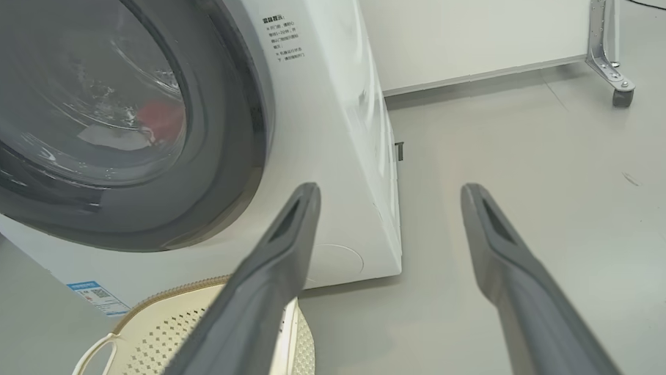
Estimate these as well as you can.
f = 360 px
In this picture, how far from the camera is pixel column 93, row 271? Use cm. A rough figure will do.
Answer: It's 62 cm away.
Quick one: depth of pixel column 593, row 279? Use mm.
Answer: Pixel column 593, row 279 sits about 507 mm away.
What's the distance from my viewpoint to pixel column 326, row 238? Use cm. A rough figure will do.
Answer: 54 cm, roughly.
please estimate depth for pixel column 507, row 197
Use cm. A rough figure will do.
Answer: 68 cm, roughly.
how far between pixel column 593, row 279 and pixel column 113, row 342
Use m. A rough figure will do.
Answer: Close to 0.70 m.
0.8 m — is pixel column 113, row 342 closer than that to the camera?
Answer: yes
